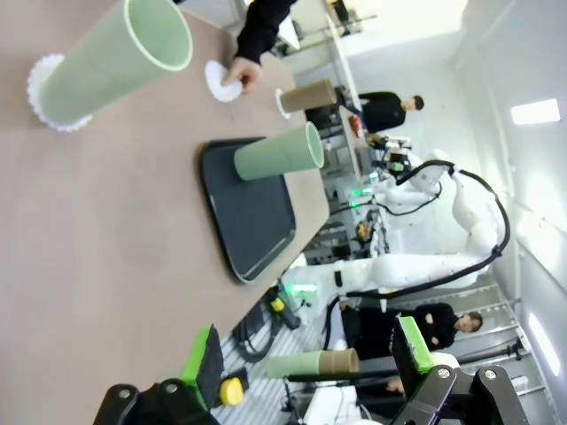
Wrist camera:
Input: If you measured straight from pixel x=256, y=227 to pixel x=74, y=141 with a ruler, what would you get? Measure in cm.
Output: ~41 cm
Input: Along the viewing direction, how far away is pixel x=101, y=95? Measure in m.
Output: ~0.25 m
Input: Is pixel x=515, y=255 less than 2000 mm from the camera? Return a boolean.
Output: False
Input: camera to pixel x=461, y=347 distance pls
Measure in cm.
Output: ~327 cm
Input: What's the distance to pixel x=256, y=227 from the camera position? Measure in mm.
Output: ~653 mm
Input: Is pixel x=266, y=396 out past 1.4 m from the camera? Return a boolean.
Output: False
